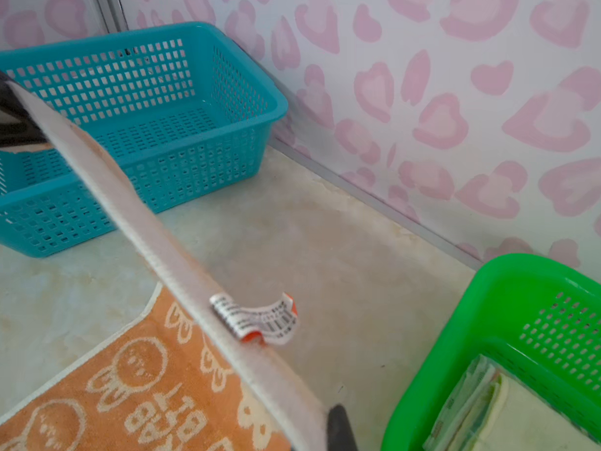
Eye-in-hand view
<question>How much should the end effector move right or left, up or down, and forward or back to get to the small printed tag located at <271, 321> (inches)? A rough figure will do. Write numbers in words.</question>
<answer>Left: one inch, up: one inch, forward: one inch</answer>
